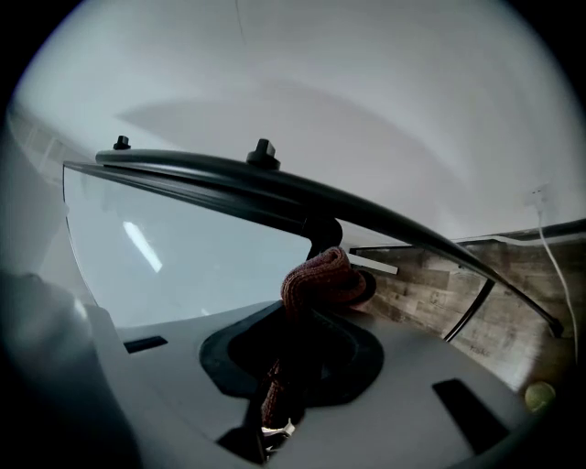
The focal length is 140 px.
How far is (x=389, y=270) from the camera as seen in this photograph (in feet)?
2.851

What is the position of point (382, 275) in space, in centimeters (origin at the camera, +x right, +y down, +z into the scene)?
(72.8, 36.1, 100.3)

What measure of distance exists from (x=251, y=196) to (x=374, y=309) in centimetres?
130.3

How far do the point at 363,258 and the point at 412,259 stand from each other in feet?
1.132

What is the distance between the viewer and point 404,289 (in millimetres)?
746

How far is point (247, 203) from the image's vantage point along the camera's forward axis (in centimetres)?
10.4

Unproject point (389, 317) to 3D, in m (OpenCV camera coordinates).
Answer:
(0.686, 0.617, 0.784)

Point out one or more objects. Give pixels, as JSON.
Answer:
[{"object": "cloth", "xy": [320, 278]}]

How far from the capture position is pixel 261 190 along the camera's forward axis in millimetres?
97

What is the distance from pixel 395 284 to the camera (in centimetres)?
84.0

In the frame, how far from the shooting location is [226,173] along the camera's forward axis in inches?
3.74

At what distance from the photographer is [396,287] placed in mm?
826

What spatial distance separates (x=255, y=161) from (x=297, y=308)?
109mm

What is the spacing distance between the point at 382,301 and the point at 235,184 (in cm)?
124.3

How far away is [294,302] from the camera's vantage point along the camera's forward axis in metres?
0.086
